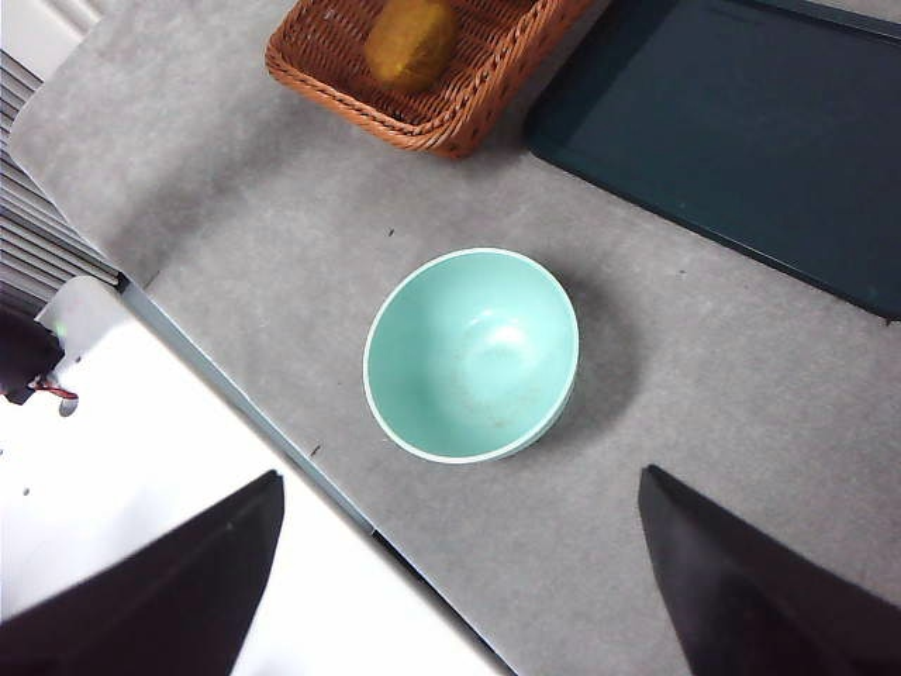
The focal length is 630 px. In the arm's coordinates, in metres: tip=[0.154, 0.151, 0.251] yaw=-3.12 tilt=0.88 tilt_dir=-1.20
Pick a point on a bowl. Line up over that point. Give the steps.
Bowl: pixel (472, 357)
Where the gripper would land: (633, 581)
Error right in the image ~ -0.080 m
Error up in the image ~ 0.127 m
Image right, in the arm's axes = (cos(yaw), sin(yaw)) = (cos(-3.12), sin(-3.12)) = (-1.000, -0.022)
Image up, in the arm's axes = (-sin(yaw), cos(yaw)) = (0.022, -1.000)
Move = error right * image right + error up * image up = -0.080 * (-1.000, -0.022) + 0.127 * (0.022, -1.000) = (0.083, -0.125) m
New position = tip + move = (0.154, 0.151) + (0.083, -0.125) = (0.237, 0.026) m
Distance to move = sqrt(0.083**2 + (-0.125)**2) = 0.150 m
Lined up to begin with (within 0.02 m)? 0.150 >= 0.02, so no
